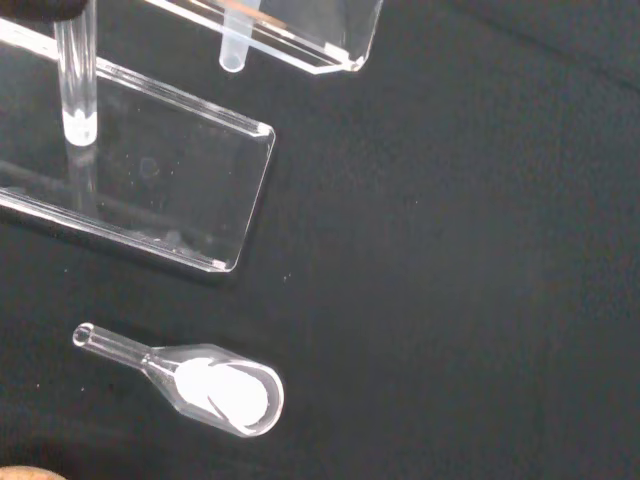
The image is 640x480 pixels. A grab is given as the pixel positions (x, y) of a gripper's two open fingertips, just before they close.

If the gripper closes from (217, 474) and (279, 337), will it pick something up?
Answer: Yes

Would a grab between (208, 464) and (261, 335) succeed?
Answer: Yes

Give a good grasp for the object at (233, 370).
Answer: [[216, 478], [249, 318]]

